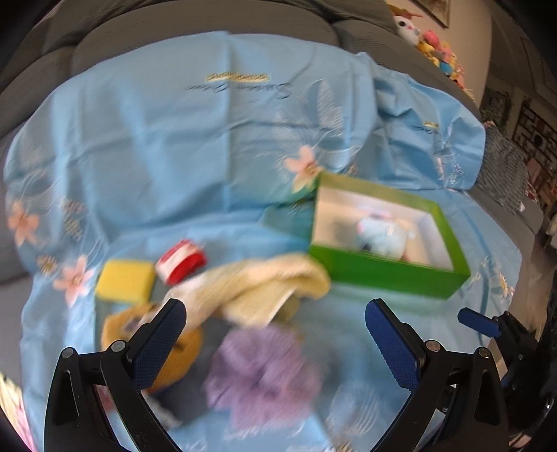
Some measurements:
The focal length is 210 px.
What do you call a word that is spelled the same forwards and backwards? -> It is called a palindrome.
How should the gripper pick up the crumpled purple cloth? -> Pinch a raised fold and lift gently.
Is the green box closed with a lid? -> No, the green box is open at the top.
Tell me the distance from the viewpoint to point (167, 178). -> about 0.305 m
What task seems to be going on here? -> The robot seems to be tidying loose cloths and other small items into a box.
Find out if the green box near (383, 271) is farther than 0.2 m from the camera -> yes
